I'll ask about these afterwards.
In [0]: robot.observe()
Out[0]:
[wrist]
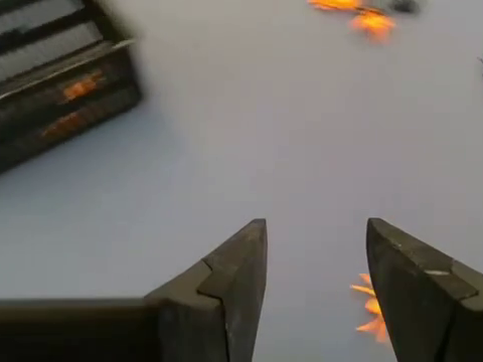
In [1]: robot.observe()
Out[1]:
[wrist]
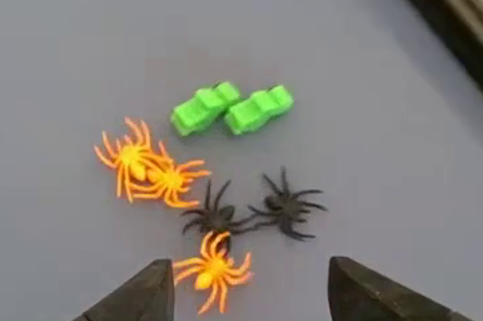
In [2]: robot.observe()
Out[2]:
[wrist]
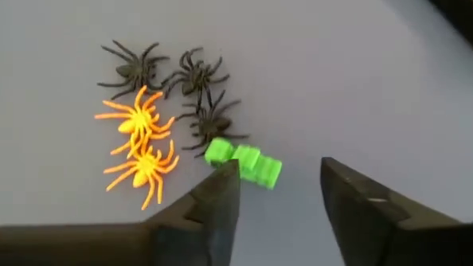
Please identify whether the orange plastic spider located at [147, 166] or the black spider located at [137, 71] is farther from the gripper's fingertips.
black spider
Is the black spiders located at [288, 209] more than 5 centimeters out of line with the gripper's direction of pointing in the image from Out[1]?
Nope
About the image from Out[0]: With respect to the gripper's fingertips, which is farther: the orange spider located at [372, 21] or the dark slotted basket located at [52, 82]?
orange spider
